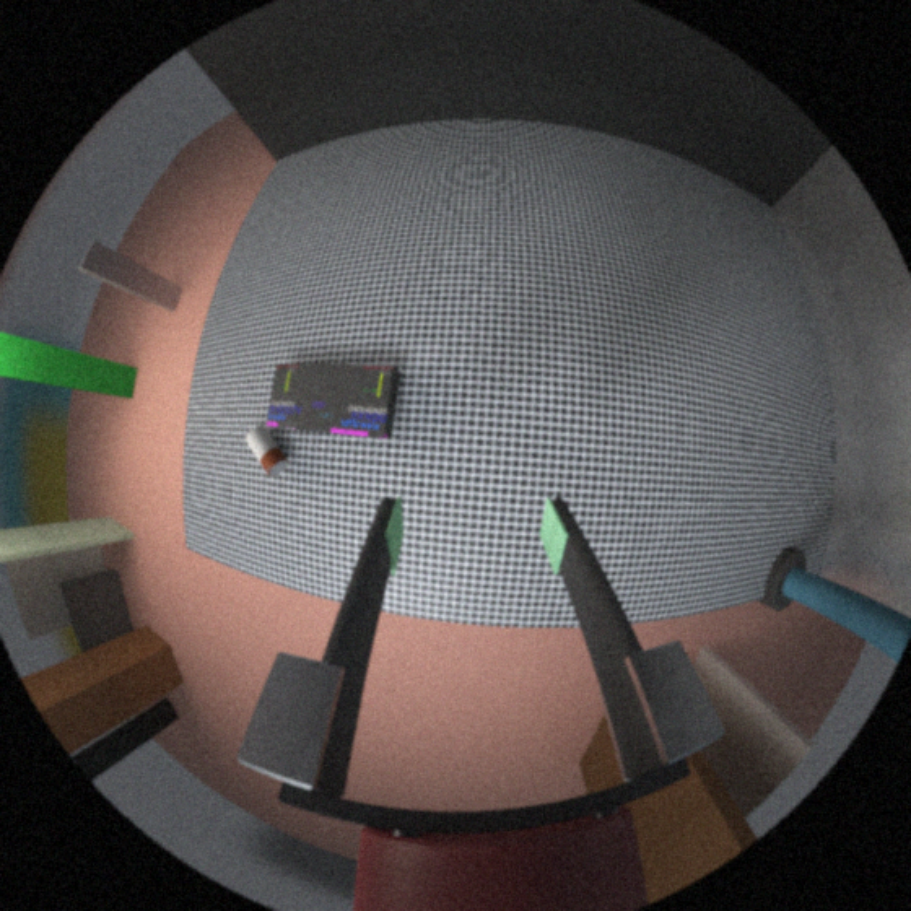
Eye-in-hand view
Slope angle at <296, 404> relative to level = 0°
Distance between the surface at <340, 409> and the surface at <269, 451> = 92 mm
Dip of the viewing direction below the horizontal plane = 84°
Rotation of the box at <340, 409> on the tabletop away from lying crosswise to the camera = 7°
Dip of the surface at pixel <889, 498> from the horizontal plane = 90°
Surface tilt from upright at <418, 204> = 90°
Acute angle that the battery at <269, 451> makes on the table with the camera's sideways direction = 46°
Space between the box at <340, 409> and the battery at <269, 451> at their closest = 10 mm
